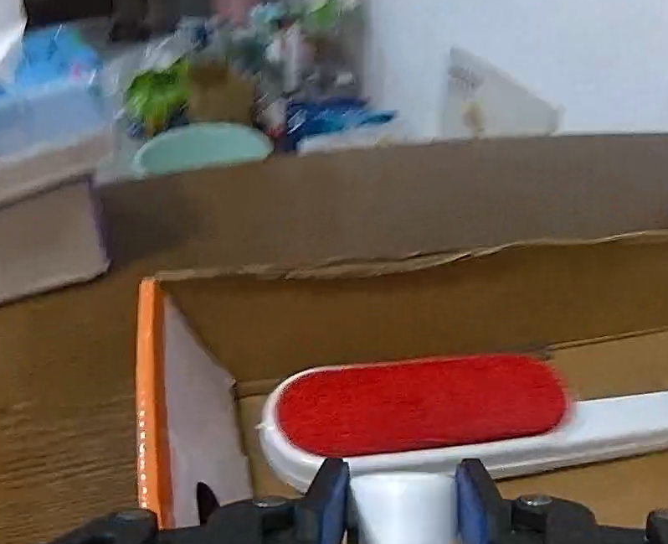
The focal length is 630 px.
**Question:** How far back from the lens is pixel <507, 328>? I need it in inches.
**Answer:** 11.5 inches.

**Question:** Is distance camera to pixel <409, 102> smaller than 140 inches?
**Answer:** Yes.

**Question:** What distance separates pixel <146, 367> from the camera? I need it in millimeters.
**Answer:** 191 millimeters.

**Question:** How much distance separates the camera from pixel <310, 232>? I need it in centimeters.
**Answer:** 39.4 centimeters.

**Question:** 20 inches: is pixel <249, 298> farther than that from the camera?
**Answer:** No.

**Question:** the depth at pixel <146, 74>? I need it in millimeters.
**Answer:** 2264 millimeters.

